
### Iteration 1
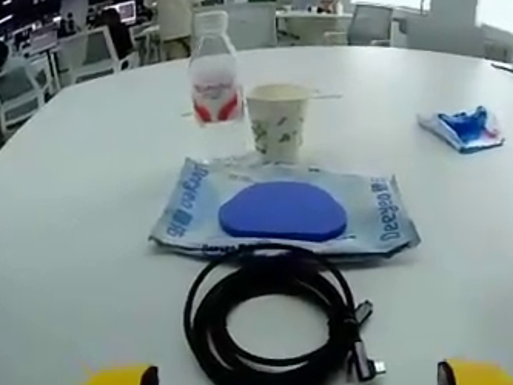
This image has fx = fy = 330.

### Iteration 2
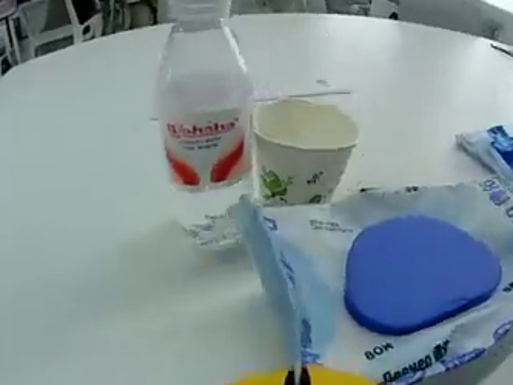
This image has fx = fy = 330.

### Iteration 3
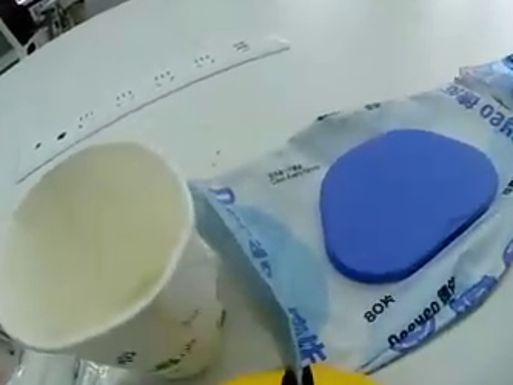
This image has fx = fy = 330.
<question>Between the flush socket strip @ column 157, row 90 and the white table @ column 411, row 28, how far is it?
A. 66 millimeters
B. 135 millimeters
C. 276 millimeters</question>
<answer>C. 276 millimeters</answer>
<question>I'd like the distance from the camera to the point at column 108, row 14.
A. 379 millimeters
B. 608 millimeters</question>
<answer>B. 608 millimeters</answer>
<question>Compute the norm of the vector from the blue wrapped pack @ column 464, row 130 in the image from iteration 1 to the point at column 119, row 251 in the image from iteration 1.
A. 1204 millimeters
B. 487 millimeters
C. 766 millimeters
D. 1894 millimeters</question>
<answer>B. 487 millimeters</answer>
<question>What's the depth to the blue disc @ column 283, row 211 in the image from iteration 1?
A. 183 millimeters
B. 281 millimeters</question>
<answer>B. 281 millimeters</answer>
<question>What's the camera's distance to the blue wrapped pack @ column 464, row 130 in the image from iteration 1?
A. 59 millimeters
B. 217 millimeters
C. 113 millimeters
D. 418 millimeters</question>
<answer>D. 418 millimeters</answer>
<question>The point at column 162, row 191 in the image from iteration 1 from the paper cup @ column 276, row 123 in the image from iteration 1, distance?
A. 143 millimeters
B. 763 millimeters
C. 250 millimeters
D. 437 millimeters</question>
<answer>A. 143 millimeters</answer>
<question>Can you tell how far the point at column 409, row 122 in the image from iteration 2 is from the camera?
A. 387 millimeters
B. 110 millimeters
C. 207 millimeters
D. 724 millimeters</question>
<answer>A. 387 millimeters</answer>
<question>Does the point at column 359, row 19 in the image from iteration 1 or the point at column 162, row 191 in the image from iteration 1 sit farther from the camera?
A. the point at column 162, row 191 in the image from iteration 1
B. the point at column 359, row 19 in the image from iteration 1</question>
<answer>B. the point at column 359, row 19 in the image from iteration 1</answer>
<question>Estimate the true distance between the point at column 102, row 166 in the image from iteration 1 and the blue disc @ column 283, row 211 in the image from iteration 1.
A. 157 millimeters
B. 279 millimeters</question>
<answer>B. 279 millimeters</answer>
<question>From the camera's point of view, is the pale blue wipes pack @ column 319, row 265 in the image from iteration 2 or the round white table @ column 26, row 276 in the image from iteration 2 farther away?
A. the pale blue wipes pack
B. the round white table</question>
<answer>B. the round white table</answer>
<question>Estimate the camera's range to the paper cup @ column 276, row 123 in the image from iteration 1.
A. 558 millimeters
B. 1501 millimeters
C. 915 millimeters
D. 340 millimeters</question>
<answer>D. 340 millimeters</answer>
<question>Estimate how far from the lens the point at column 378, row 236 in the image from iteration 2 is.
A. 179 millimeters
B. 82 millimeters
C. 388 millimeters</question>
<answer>A. 179 millimeters</answer>
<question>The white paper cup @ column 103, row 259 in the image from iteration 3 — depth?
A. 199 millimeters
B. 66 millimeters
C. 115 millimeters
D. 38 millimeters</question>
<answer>C. 115 millimeters</answer>
